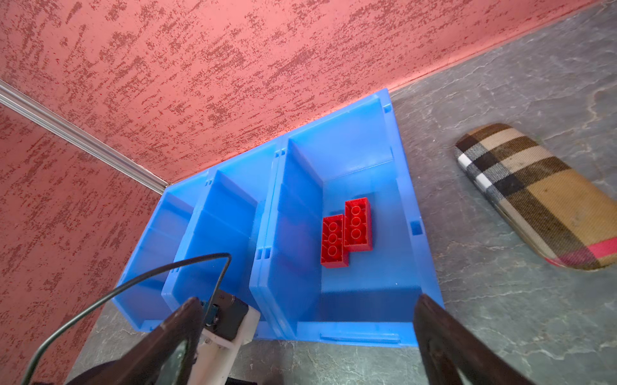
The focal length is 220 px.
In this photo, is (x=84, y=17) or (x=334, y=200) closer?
(x=334, y=200)

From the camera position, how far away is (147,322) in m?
0.355

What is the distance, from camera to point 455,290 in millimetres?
220

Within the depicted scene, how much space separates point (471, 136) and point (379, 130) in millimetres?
106

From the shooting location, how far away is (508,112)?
28.2cm

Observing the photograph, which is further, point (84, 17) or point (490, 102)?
point (84, 17)

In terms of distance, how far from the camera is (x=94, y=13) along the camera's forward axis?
386mm

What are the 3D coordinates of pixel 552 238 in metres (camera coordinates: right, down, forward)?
(0.207, 0.041, 0.181)

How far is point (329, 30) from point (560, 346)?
452mm

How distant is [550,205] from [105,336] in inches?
31.44

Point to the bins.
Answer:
(414, 253)

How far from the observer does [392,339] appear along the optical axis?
181 mm

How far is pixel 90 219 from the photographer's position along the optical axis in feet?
2.073

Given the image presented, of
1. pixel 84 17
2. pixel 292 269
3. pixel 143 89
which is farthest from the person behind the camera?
pixel 143 89

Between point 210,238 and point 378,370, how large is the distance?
0.270 m

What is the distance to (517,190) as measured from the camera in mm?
208

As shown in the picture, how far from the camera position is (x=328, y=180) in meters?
0.373

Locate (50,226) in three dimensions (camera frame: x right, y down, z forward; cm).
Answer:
(-66.0, 9.8, 56.1)
